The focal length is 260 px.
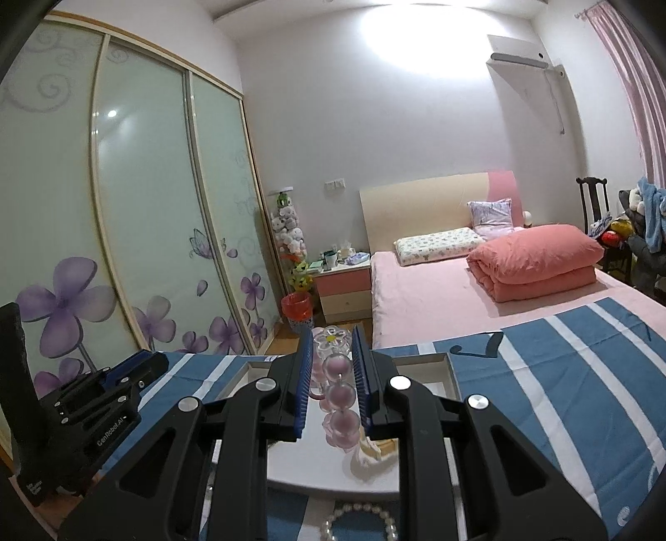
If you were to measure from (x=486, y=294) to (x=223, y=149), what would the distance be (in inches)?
79.03

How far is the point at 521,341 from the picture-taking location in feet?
1.071

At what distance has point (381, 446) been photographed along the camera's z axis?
0.691ft

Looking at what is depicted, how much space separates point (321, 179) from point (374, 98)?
0.899 meters

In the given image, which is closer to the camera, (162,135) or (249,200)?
(162,135)

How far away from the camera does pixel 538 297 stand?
920 millimetres

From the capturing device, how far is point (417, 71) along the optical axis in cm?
172.8

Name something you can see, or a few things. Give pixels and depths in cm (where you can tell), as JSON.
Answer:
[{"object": "tray", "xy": [449, 378], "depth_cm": 29.5}, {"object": "pink bead bracelet", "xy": [338, 393]}, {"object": "white pearl bracelet", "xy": [360, 522]}]

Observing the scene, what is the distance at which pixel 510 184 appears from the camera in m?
1.800

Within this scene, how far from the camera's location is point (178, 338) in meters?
1.100

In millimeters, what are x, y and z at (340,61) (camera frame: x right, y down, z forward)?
(72, -1938, 1810)

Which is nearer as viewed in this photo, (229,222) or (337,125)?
(229,222)

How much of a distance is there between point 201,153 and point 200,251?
0.671 metres

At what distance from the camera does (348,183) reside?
2.137 meters

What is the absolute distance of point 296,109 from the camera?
6.594 ft

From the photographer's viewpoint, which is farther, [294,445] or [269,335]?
[269,335]

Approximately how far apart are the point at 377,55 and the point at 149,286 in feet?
8.341

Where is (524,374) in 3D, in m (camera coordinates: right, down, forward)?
(0.267, 0.145, 0.261)
